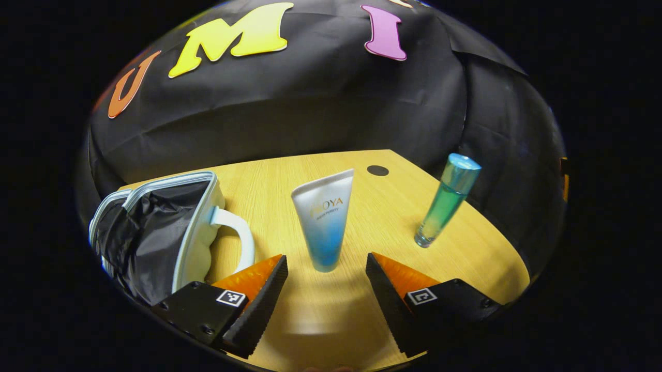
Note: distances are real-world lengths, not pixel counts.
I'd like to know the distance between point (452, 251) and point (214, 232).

33.8 centimeters

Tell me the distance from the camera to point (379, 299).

9.1 centimeters

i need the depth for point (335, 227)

12.0 centimeters

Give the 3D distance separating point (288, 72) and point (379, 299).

47.3 centimeters

